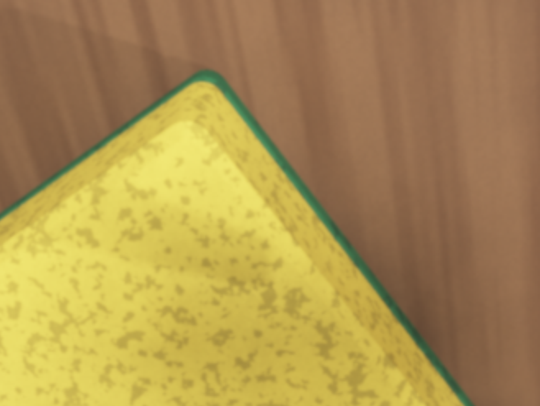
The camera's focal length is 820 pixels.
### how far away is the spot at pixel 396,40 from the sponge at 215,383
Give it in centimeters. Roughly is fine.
Approx. 7 centimeters

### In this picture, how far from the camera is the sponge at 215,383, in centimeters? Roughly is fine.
Approx. 14 centimeters

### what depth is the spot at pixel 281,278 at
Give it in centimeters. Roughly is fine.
Approx. 13 centimeters

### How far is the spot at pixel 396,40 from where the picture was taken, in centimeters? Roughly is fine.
Approx. 14 centimeters

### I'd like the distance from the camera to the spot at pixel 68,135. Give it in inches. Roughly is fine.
Approx. 6 inches

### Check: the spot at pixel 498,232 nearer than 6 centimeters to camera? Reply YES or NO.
NO

